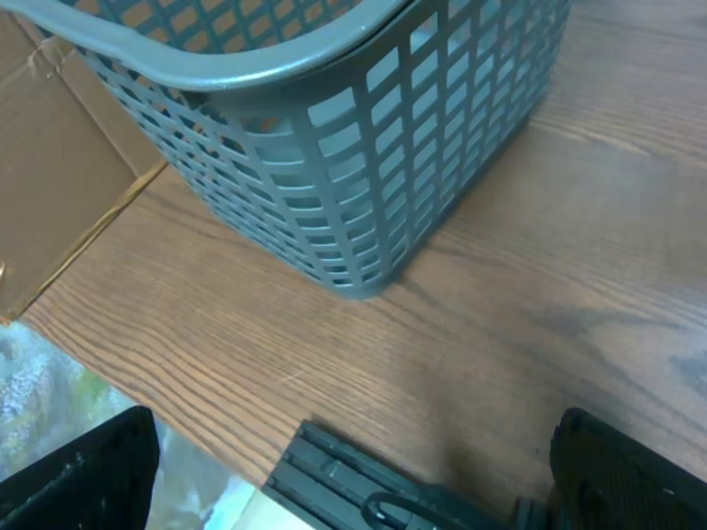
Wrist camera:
Query: How far must you still advance to be level with the basket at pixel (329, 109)? A rough figure will do.
Result: 7 inches forward.
Query: gripper has to go left to reach the basket?
Result: Yep
Query: Gripper vs the basket in the camera picture: move up or move down to point straight at it?
Result: Up, in its own frame.
